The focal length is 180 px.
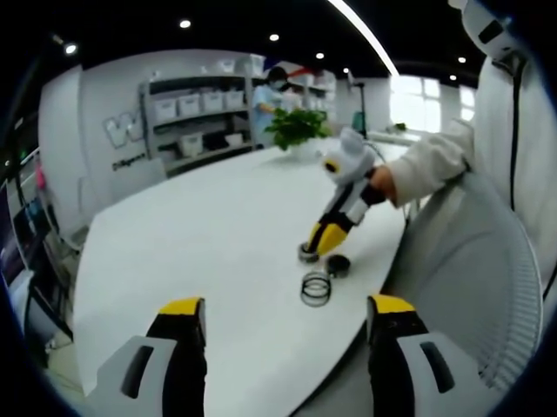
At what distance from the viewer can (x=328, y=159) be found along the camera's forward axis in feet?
0.904

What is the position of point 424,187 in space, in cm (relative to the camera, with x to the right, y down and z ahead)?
(25.9, -4.8, 26.4)

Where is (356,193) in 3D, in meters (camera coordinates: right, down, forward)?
(0.110, -0.030, 0.261)

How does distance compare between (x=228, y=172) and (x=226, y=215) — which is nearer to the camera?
(x=226, y=215)

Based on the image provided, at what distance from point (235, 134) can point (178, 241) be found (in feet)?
8.651

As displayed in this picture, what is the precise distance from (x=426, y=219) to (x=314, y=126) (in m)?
0.715

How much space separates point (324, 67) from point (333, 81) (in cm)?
48.4

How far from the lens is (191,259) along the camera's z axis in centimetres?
33.6

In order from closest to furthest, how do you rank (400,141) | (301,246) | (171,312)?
1. (171,312)
2. (301,246)
3. (400,141)

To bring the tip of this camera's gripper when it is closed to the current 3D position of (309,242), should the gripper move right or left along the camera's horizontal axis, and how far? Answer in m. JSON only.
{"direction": "right", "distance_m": 0.041}

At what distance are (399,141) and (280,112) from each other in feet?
9.145

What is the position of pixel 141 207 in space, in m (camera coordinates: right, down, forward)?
(-0.616, -0.027, 0.637)

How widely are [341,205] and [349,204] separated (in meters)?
0.042

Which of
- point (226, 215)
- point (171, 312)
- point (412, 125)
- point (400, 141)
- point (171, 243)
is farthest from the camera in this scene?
point (412, 125)

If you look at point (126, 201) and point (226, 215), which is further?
point (126, 201)

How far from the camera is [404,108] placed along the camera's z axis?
346.1 cm

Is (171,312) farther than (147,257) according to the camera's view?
No

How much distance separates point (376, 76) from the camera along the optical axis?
3532mm

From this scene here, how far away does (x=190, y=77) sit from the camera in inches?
60.94

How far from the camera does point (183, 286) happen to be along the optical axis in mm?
271

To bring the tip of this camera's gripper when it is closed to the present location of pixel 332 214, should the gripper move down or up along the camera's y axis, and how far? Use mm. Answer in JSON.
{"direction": "up", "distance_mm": 57}

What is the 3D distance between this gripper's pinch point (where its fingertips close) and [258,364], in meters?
0.129

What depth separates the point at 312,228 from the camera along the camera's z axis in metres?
0.407

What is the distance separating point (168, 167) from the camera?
182.4 centimetres

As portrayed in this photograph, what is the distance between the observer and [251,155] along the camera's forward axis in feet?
4.346

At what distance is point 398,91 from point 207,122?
466.3 cm

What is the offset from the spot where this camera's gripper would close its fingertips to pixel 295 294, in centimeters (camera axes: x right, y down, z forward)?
(1.5, 6.1, 14.0)
